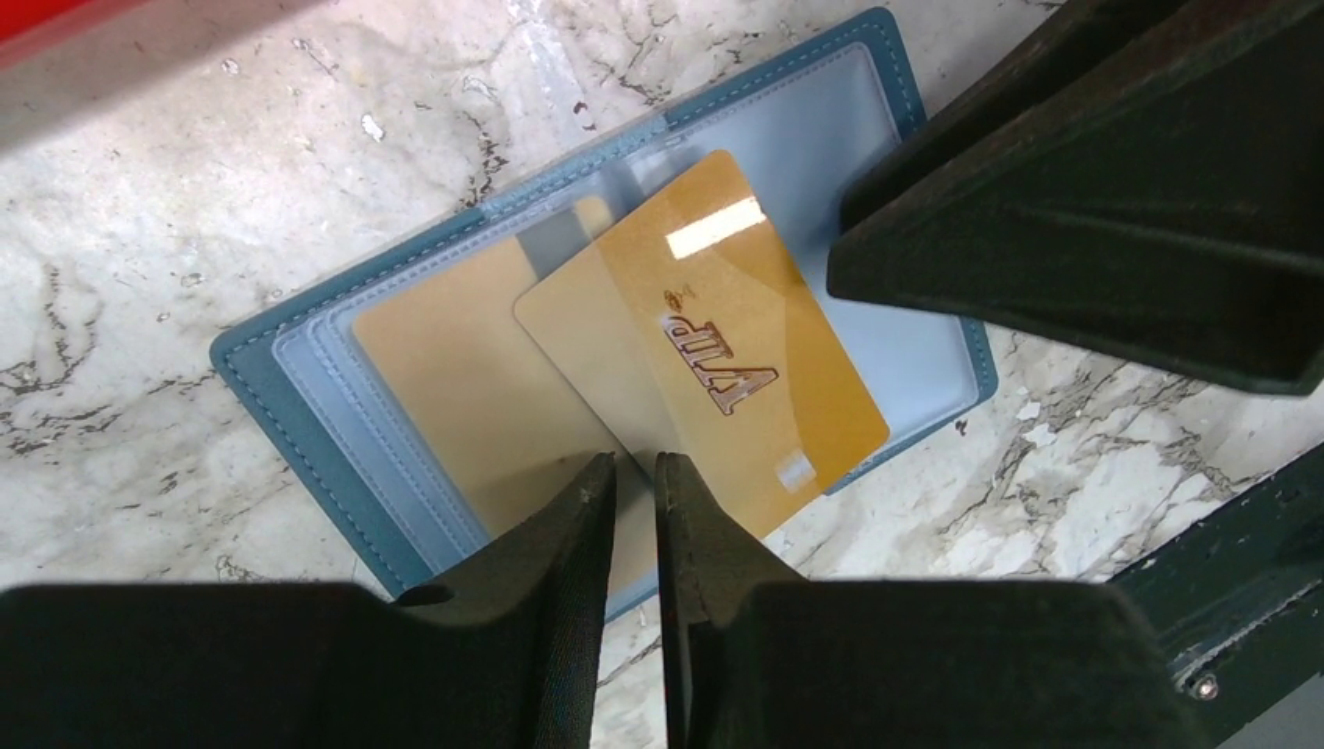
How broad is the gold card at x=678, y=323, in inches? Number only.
2.1
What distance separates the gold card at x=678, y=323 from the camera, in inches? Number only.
5.7
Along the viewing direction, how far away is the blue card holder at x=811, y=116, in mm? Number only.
150
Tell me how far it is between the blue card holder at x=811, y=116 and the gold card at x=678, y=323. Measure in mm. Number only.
56
